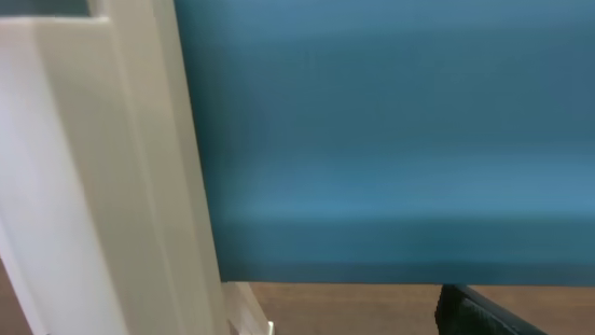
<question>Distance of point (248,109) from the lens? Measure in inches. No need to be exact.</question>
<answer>3 inches</answer>
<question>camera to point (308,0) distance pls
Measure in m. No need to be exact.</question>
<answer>0.06 meters</answer>
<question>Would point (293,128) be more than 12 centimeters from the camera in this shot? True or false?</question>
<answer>false</answer>
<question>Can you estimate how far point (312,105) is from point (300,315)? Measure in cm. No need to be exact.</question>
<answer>28 centimeters</answer>
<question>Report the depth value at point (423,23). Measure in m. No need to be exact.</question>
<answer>0.06 meters</answer>
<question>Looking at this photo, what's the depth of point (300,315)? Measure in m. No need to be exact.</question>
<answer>0.31 meters</answer>
